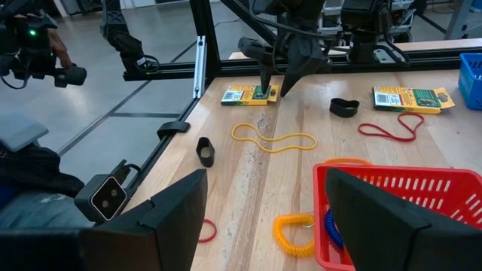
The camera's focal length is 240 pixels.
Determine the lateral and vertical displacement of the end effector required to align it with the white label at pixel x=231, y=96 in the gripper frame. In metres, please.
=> To line the gripper up with the white label at pixel x=231, y=96 in its own frame, it should move 0.034 metres left and 0.049 metres down.
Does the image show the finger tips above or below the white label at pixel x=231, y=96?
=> The finger tips appear below the white label at pixel x=231, y=96 in the image.
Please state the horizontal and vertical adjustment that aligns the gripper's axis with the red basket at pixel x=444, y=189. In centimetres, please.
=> The alignment correction needed for the red basket at pixel x=444, y=189 in gripper coordinates is 19.8 centimetres right and 8.3 centimetres down.
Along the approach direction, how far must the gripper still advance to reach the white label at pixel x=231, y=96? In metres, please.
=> The white label at pixel x=231, y=96 is 0.428 metres ahead.
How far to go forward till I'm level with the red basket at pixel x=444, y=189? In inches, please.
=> 4.7 inches from the fingertips.
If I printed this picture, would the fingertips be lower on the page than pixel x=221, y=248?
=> No.
